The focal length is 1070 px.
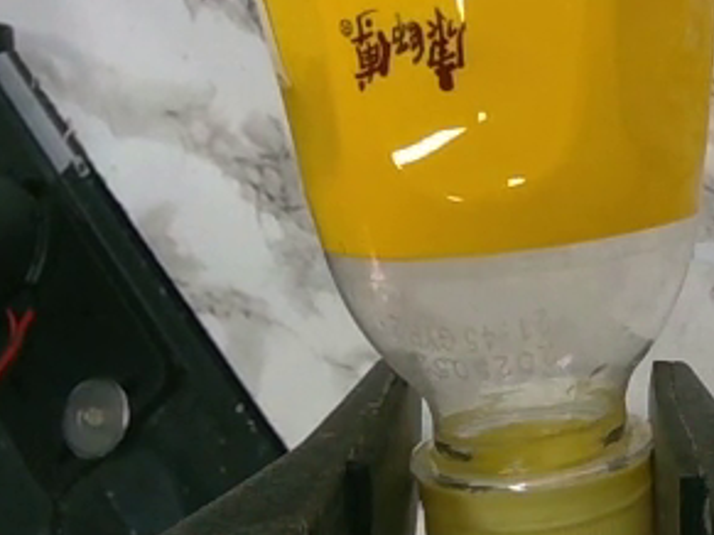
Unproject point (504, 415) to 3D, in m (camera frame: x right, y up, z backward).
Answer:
(0.017, -0.017, -0.121)

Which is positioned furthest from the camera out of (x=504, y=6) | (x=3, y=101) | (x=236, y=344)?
(x=3, y=101)

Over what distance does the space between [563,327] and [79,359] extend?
1.120 feet

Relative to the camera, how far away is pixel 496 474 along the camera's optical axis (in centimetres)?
12.3

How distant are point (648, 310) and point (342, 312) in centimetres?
26.8

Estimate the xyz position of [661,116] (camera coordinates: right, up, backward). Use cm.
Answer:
(3.3, 1.6, -11.1)

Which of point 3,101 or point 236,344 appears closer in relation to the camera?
point 236,344

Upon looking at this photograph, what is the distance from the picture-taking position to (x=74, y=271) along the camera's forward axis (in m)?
0.44

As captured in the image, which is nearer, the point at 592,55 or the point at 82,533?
the point at 592,55

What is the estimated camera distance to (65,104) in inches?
18.59

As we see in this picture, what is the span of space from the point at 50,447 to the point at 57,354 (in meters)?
0.04

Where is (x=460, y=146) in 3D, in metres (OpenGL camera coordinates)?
(0.011, 0.012, -0.109)

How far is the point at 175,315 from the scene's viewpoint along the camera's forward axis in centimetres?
42.2

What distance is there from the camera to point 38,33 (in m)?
0.49

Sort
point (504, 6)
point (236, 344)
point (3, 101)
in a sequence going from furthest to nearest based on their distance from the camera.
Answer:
point (3, 101), point (236, 344), point (504, 6)

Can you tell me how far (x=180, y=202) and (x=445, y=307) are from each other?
1.067 ft

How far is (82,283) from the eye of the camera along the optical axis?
17.26 inches

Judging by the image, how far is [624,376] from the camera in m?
0.12

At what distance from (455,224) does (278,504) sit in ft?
0.11

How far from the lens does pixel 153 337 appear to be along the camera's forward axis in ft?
1.37

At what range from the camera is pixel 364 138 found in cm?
11.3
